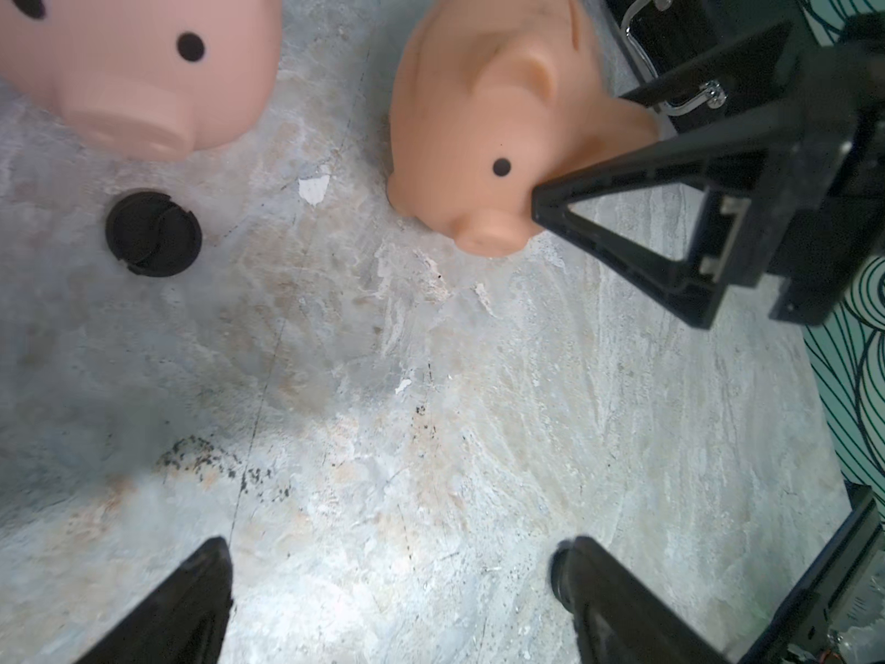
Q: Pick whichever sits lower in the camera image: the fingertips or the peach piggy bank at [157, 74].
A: In the camera image, the fingertips appear lower than the peach piggy bank at [157, 74].
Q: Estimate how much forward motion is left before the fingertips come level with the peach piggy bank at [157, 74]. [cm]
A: Still 7.3 centimeters.
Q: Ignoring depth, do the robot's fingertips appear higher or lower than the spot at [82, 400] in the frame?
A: In the frame, the robot's fingertips appear lower than the spot at [82, 400].
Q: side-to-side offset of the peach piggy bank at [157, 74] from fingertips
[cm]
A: Something like 7.3 centimeters to the left.
